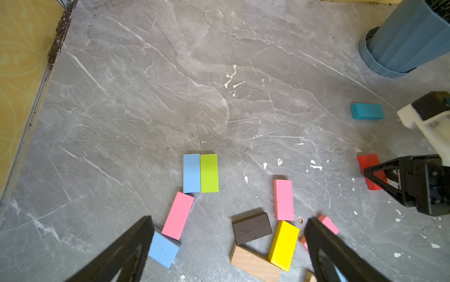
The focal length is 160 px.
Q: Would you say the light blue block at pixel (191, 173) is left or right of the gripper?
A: My answer: left.
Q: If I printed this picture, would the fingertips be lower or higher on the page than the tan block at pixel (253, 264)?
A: The fingertips are higher in the picture.
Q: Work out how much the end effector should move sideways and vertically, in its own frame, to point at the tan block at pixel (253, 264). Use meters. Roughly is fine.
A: In the gripper's frame, pointing the fingers straight at the tan block at pixel (253, 264) calls for a shift of 0.04 m right and 0.18 m down.
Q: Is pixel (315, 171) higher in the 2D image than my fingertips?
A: Yes.
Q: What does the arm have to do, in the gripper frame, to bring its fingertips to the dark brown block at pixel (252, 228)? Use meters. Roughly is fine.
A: In the end effector's frame, the offset from the fingertips to the dark brown block at pixel (252, 228) is 0.04 m right, 0.15 m down and 0.10 m forward.
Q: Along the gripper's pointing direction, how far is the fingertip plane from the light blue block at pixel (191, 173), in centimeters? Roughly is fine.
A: The light blue block at pixel (191, 173) is 15 cm ahead.
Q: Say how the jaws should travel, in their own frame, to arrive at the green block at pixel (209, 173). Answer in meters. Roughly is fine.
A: The TCP reaches the green block at pixel (209, 173) after a tool-frame translation of 0.03 m left, 0.09 m down and 0.15 m forward.
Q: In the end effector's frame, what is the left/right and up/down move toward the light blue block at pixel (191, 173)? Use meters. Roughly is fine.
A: Aligning the claw with the light blue block at pixel (191, 173) in the gripper's own frame takes 0.06 m left and 0.08 m down.
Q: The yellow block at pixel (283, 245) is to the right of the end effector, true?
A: yes
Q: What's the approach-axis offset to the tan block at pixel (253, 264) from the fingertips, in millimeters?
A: Close to 69 mm.
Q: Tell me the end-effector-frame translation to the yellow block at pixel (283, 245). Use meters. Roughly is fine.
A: In the tool frame, the offset from the fingertips to the yellow block at pixel (283, 245) is 0.09 m right, 0.17 m down and 0.09 m forward.
